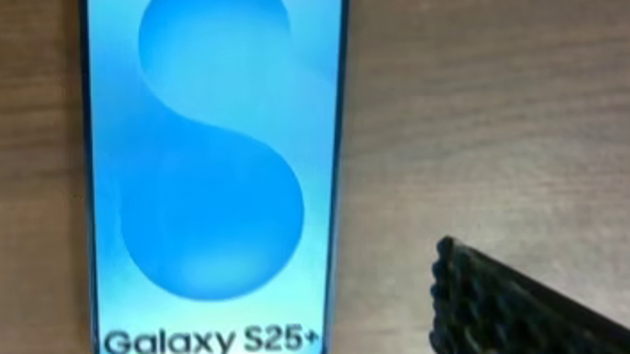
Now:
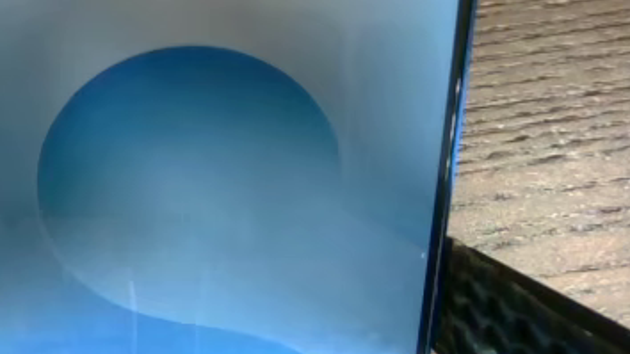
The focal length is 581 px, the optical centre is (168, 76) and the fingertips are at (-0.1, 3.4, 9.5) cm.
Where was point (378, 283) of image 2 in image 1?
[313, 103]
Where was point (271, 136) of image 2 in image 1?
[259, 14]
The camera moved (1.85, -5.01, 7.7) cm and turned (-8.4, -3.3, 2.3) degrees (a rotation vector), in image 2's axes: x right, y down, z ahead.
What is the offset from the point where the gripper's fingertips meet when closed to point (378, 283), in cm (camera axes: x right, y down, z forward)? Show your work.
Same point in image 1: (313, 103)
Lens distortion: small
With the camera's turn undone = (313, 103) rotated by (8.4, 3.3, -2.3) degrees = (349, 11)
Shift in y = 11 - 283 = -272 px
Pixels from centre = 11 - 76 = -65 px
Depth = (focal length · move down - pixels from centre · move ahead) / shift = (581 · (-5.01) - (-65) · 7.7) / (-272) = (-2910.81 - (-500.5)) / (-272) = -2410.31 / (-272) = 8.9 cm
Right of the camera = (x - centre x) · depth / focal length = (378 - 168) · 8.9 / 581 = 3.2 cm
Down from the camera = (y - centre y) · depth / focal length = (283 - 76) · 8.9 / 581 = 3.2 cm
Offset = (right, down, depth) - fingertips = (3.2, 3.2, 8.9) - (-0.1, 3.4, 9.5) = (3.3, -0.2, -0.6) cm
Between the fingers? maybe
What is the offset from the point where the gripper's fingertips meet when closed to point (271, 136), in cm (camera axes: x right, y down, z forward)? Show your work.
Same point in image 1: (259, 14)
Lens distortion: small
With the camera's turn undone = (259, 14) rotated by (8.4, 3.3, -2.3) degrees = (292, -80)
Shift in y = -80 - 136 = -216 px
Pixels from centre = -80 - 76 = -156 px
Depth = (focal length · move down - pixels from centre · move ahead) / shift = (581 · (-5.01) - (-156) · 7.7) / (-216) = (-2910.81 - (-1201.2)) / (-216) = -1709.61 / (-216) = 7.9 cm
Right of the camera = (x - centre x) · depth / focal length = (271 - 168) · 7.9 / 581 = 1.4 cm
Down from the camera = (y - centre y) · depth / focal length = (136 - 76) · 7.9 / 581 = 0.8 cm
Offset = (right, down, depth) - fingertips = (1.4, 0.8, 7.9) - (-0.1, 3.4, 9.5) = (1.5, -2.6, -1.6) cm
Between the fingers? no
